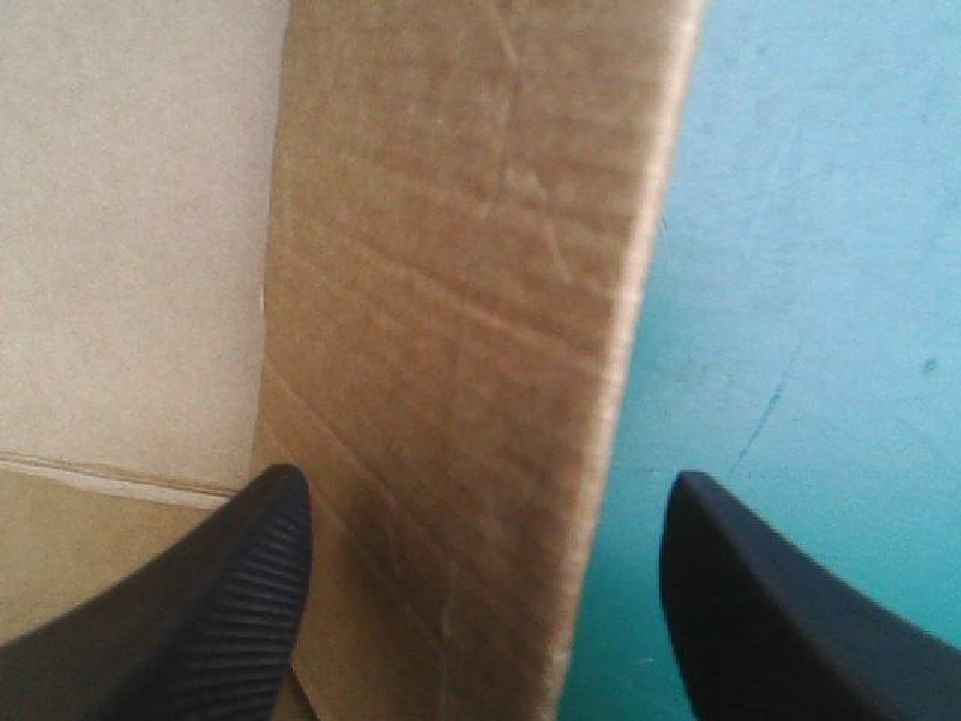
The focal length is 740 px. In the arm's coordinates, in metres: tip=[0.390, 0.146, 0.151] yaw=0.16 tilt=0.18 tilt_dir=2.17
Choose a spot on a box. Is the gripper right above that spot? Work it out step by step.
Box: at (467, 271)
Spot straight below the gripper: (503, 401)
Error right in the picture ~ -0.003 m
Error up in the picture ~ 0.043 m
Picture right, in the arm's axes = (cos(yaw), sin(yaw)) = (cos(0.16), sin(0.16)) = (0.987, 0.159)
Picture up, in the arm's axes = (-sin(yaw), cos(yaw)) = (-0.159, 0.987)
Move = error right * picture right + error up * picture up = -0.003 * (0.987, 0.159) + 0.043 * (-0.159, 0.987) = (-0.010, 0.042) m
New position = tip + move = (0.390, 0.146) + (-0.010, 0.042) = (0.380, 0.188) m
Distance to move = sqrt((-0.010)**2 + 0.042**2) = 0.043 m
Lined up (within 0.02 m)? 0.043 >= 0.02, so no
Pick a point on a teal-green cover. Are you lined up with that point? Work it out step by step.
Teal-green cover: at (811, 271)
Spot straight below the gripper: (503, 401)
Error right in the picture ~ 0.071 m
Error up in the picture ~ 0.035 m
Picture right, in the arm's axes = (cos(yaw), sin(yaw)) = (cos(0.16), sin(0.16)) = (0.987, 0.159)
Picture up, in the arm's axes = (-sin(yaw), cos(yaw)) = (-0.159, 0.987)
Move = error right * picture right + error up * picture up = 0.071 * (0.987, 0.159) + 0.035 * (-0.159, 0.987) = (0.065, 0.046) m
New position = tip + move = (0.390, 0.146) + (0.065, 0.046) = (0.455, 0.192) m
Distance to move = sqrt(0.065**2 + 0.046**2) = 0.080 m
Lined up (within 0.02 m)? 0.080 >= 0.02, so no
